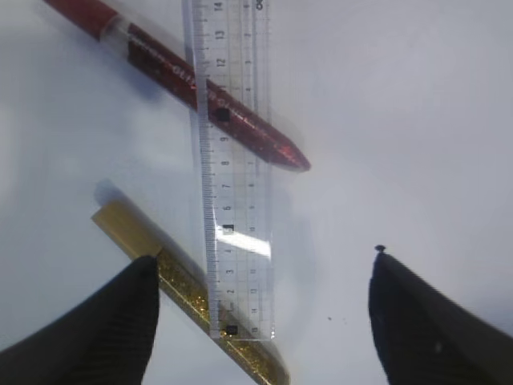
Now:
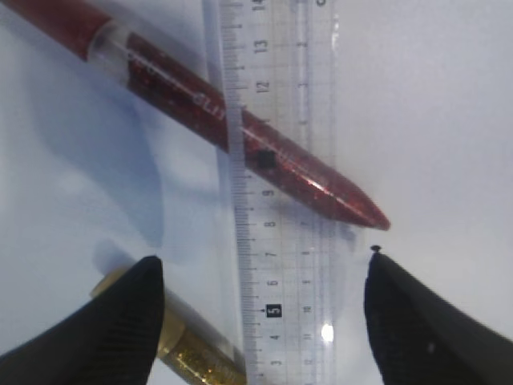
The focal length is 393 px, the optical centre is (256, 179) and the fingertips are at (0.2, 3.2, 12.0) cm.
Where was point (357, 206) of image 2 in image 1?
[288, 152]
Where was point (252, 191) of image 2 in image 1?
[213, 137]
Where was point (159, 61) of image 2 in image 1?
[149, 42]
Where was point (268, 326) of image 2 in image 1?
[224, 242]
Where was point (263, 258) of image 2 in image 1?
[220, 189]
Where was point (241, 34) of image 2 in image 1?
[206, 26]
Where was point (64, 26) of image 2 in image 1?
[86, 16]
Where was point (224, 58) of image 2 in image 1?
[194, 41]
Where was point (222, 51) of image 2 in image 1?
[193, 37]
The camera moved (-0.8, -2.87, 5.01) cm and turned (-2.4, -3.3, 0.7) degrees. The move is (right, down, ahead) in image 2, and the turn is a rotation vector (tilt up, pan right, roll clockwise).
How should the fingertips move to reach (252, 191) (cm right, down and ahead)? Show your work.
Same point in image 1: (213, 137)
Lens distortion: small
Corrected for the turn = (213, 137) rotated by (2.4, 3.3, -0.7) degrees = (235, 121)
Shift in y = 121 − 191 = -70 px
Pixels from centre = 121 − 179 = -58 px
Depth = (focal length × move down − pixels from centre × move ahead) / shift = (393 × (-2.87) − (-58) × 5.01) / (-70) = (-1127.91 − (-290.58)) / (-70) = -837.33 / (-70) = 12.0 cm
Right of the camera = (x − centre x) × depth / focal length = (252 − 256) × 12.0 / 393 = -0.1 cm
Down from the camera = (y − centre y) × depth / focal length = (191 − 179) × 12.0 / 393 = 0.4 cm
From the fingertips = (right, down, depth) − fingertips = (-0.1, 0.4, 12.0) − (0.2, 3.2, 12.0) = (-0.3, -2.8, 0.0) cm
Between the fingers? no
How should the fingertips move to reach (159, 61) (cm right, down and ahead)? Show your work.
Same point in image 1: (149, 42)
Lens distortion: small
Corrected for the turn = (149, 42) rotated by (2.4, 3.3, -0.7) degrees = (170, 27)
Shift in y = 27 − 61 = -34 px
Pixels from centre = 27 − 179 = -152 px
Depth = (focal length × move down − pixels from centre × move ahead) / shift = (393 × (-2.87) − (-152) × 5.01) / (-34) = (-1127.91 − (-761.52)) / (-34) = -366.39 / (-34) = 10.8 cm
Right of the camera = (x − centre x) × depth / focal length = (159 − 256) × 10.8 / 393 = -2.7 cm
Down from the camera = (y − centre y) × depth / focal length = (61 − 179) × 10.8 / 393 = -3.2 cm
From the fingertips = (right, down, depth) − fingertips = (-2.7, -3.2, 10.8) − (0.2, 3.2, 12.0) = (-2.9, -6.4, -1.2) cm
Between the fingers? no
